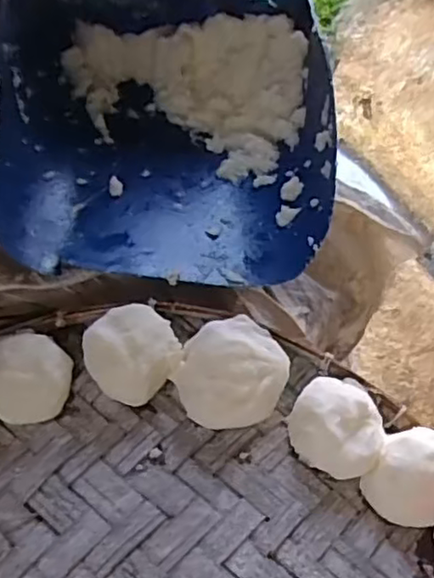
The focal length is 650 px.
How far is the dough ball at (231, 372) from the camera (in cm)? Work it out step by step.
Edge pixels: (172, 375), (289, 375)
Real span ≈ 9.5 cm
Span in pixels = 289 − 172 = 117 px
Depth = focal length × real span / span in pixels = 650 × 9.5 / 117 = 52.8 cm
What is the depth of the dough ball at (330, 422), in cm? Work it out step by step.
Edge pixels: (336, 377), (336, 480)
Real span ≈ 8.0 cm
Span in pixels = 480 − 377 = 103 px
Depth = focal length × real span / span in pixels = 650 × 8.0 / 103 = 50.5 cm
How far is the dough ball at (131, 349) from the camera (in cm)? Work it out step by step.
Edge pixels: (168, 320), (99, 389)
Real span ≈ 8.1 cm
Span in pixels = √((168 − 99)² + (389 − 320)²) = 98 px
Depth = focal length × real span / span in pixels = 650 × 8.1 / 98 = 53.7 cm
